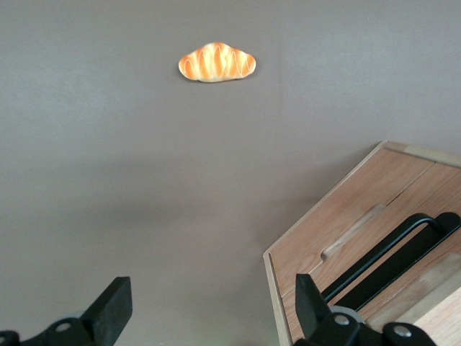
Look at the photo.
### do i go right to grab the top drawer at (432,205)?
yes

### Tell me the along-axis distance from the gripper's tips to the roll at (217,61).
The roll at (217,61) is 350 mm ahead.

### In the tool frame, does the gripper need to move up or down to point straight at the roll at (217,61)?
Move up.

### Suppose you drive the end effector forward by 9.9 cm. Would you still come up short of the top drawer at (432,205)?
yes

